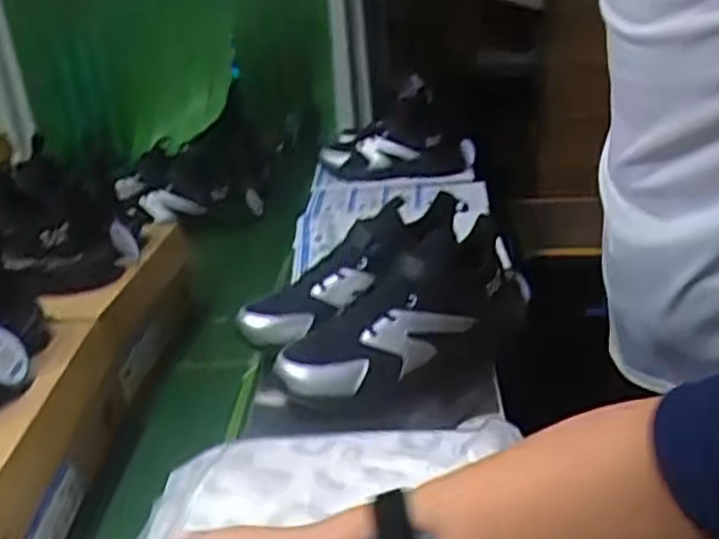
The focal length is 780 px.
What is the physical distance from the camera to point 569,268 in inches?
51.84

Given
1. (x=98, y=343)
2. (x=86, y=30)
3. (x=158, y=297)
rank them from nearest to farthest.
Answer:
(x=98, y=343)
(x=158, y=297)
(x=86, y=30)

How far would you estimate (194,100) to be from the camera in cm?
115.3

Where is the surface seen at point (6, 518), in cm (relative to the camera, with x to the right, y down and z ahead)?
(-23.3, 16.5, 52.9)

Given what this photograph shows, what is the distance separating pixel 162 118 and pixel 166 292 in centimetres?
45.4

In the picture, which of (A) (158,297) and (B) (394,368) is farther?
(A) (158,297)

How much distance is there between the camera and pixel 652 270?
770 millimetres

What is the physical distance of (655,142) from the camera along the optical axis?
70.9 cm

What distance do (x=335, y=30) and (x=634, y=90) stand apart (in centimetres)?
49.6

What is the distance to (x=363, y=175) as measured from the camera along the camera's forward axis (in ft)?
3.770

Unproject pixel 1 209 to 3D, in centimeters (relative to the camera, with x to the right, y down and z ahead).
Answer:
(-30.9, -5.2, 69.2)

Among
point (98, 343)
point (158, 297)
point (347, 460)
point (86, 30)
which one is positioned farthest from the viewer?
point (86, 30)

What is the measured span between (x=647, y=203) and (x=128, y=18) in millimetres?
728

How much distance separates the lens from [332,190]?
1168mm

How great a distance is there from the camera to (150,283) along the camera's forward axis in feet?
2.513

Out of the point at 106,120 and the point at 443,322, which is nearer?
the point at 443,322

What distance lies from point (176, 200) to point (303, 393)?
460 millimetres

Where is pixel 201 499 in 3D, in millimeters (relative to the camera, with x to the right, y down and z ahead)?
(-116, 169, 582)

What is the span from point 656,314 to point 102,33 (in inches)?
32.34

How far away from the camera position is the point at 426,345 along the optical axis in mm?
716

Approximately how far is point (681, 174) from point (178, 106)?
72.8cm

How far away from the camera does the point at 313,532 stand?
0.379 m

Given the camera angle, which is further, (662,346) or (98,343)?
(662,346)
